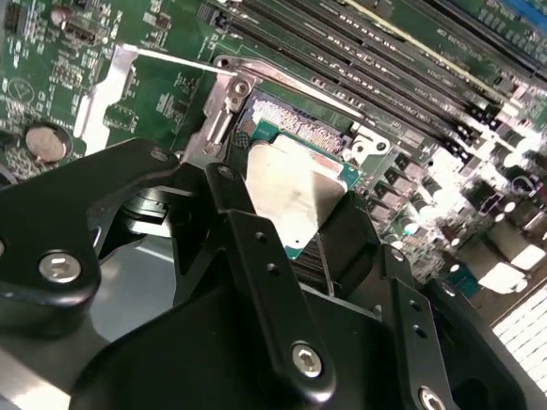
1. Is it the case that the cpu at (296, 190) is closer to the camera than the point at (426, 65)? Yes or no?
yes
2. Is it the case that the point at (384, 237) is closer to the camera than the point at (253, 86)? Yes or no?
no
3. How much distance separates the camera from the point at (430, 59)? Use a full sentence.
The point at (430, 59) is at a depth of 17.8 cm.
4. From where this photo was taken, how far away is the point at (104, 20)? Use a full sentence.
Looking through the camera, the point at (104, 20) is about 16.6 cm away.
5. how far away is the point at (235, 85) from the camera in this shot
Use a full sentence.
The camera sees the point at (235, 85) at a depth of 17.6 cm.
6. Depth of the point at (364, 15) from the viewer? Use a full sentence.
As far as I can tell, the point at (364, 15) is 16.5 cm from the camera.
